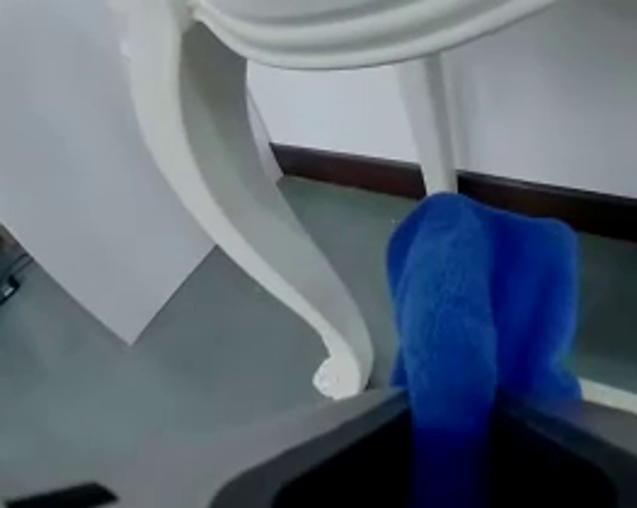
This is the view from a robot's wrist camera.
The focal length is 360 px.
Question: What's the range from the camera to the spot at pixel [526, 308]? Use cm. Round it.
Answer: 10 cm

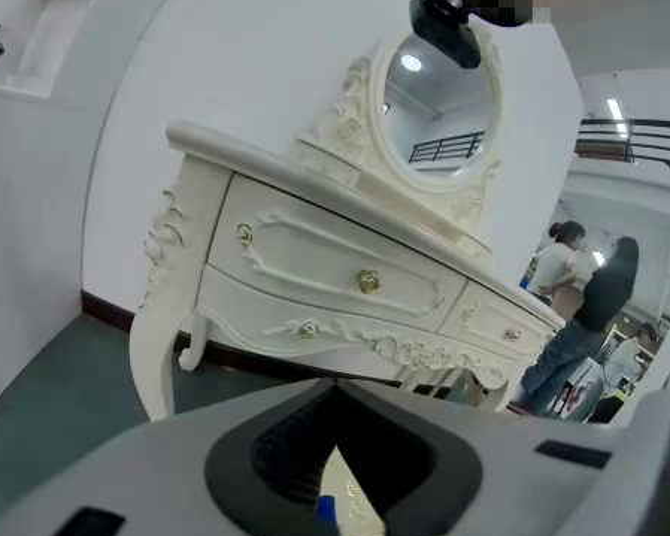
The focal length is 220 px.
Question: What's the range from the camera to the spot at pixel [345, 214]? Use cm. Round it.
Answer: 25 cm

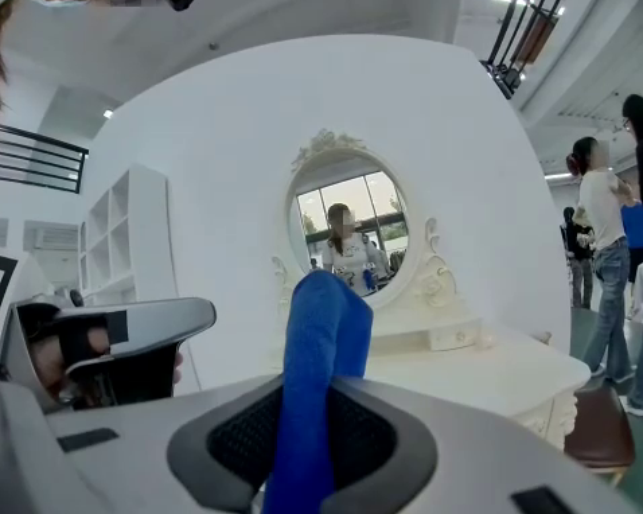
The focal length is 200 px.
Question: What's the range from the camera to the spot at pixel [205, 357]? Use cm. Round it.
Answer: 91 cm

